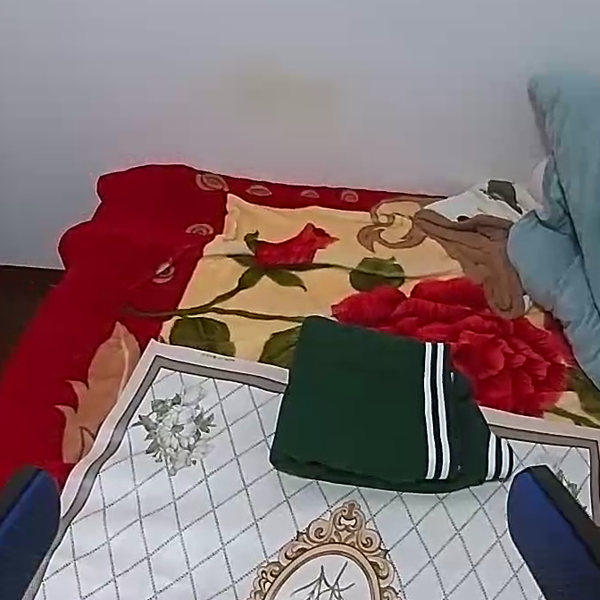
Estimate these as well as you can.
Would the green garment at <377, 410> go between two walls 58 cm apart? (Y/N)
Y

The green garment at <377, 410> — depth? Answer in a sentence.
The camera's distance to the green garment at <377, 410> comes out to 75.0 cm.

